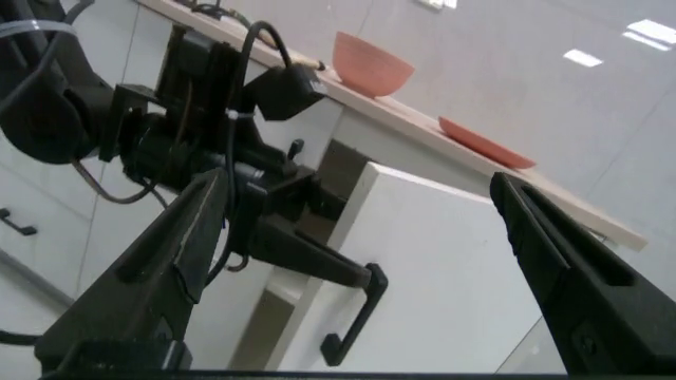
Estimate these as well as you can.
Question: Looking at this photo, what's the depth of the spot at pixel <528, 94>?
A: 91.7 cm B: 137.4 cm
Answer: A

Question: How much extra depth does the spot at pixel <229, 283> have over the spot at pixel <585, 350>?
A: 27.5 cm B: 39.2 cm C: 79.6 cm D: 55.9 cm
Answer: D

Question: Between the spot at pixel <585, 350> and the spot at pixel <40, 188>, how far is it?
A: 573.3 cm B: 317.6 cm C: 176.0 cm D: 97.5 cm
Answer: D

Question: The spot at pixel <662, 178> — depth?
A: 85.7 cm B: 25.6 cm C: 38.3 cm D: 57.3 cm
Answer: A

